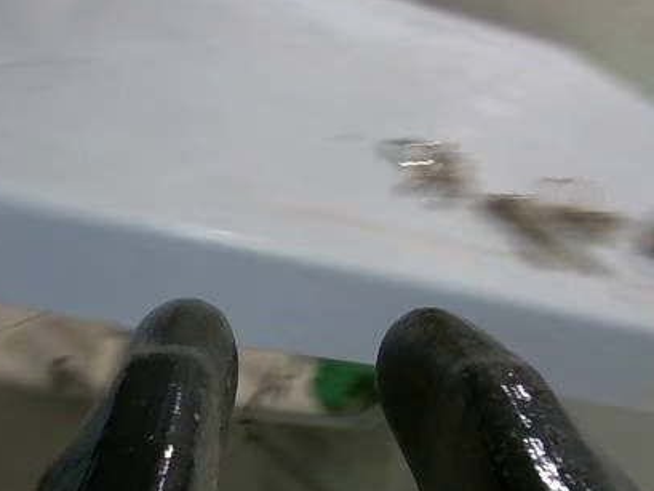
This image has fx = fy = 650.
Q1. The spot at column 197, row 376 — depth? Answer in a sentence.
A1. The camera is separated from the spot at column 197, row 376 by 7.0 cm.

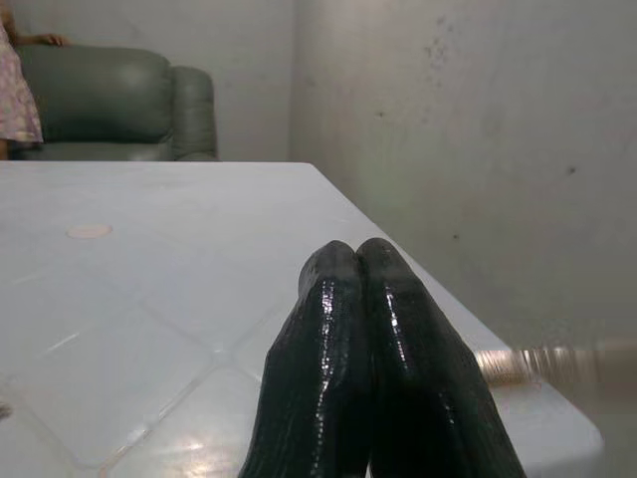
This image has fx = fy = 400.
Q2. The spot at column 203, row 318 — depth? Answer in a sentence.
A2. The camera is separated from the spot at column 203, row 318 by 35.3 cm.

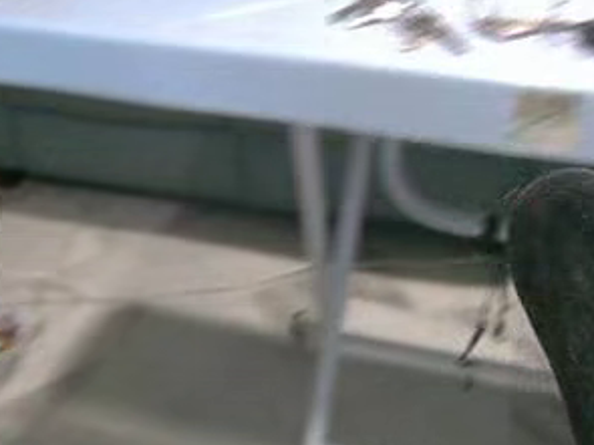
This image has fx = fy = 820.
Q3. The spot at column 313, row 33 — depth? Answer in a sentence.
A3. The camera is separated from the spot at column 313, row 33 by 49.4 cm.

